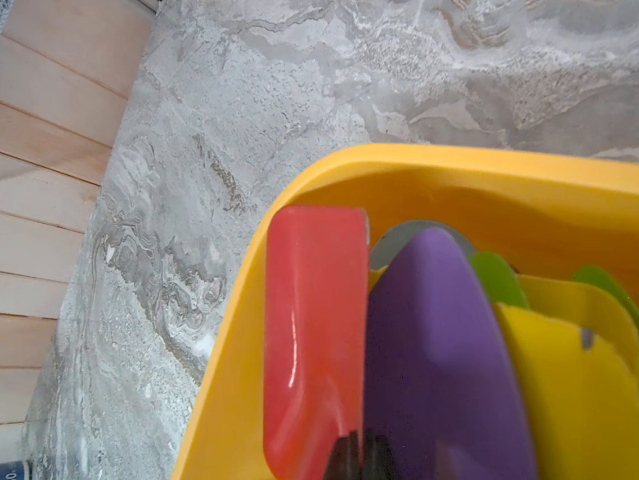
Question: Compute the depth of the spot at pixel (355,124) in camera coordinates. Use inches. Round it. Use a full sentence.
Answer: The spot at pixel (355,124) lies at roughly 9 in from the camera.

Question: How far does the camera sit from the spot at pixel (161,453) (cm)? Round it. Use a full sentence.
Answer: The spot at pixel (161,453) lies at roughly 28 cm from the camera.

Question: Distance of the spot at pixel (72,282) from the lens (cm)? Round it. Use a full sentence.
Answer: Measured from the camera, the spot at pixel (72,282) is 49 cm away.

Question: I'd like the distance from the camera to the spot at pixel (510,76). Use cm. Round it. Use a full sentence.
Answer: From the viewpoint of this photo, the spot at pixel (510,76) is 16 cm away.

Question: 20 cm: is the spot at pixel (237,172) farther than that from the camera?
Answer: Yep

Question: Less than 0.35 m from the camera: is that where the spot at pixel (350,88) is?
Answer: Yep

